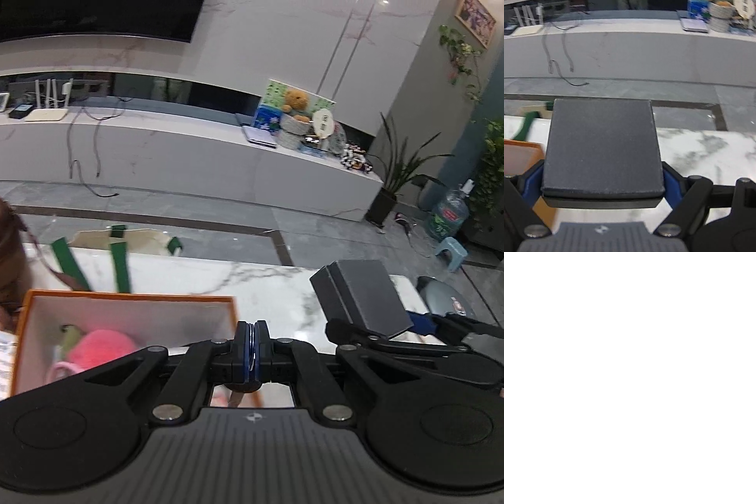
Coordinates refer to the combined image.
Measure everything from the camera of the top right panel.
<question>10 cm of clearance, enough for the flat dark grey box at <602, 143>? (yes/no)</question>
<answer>yes</answer>
